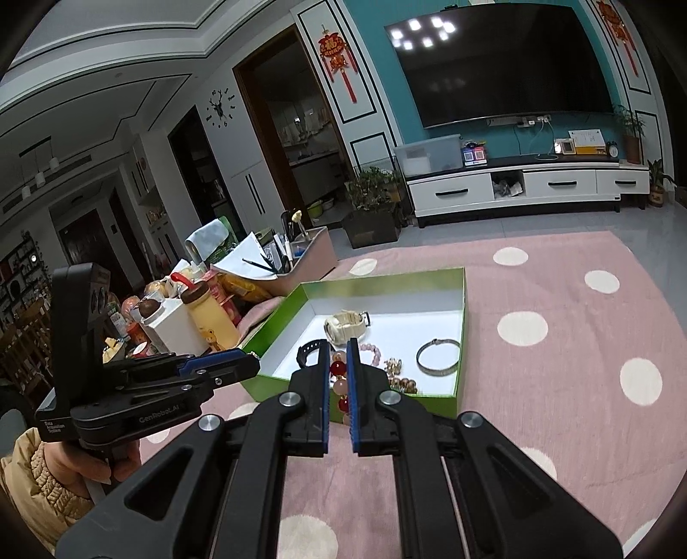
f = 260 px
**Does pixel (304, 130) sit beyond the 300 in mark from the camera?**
No

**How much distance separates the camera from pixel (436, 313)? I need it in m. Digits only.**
0.374

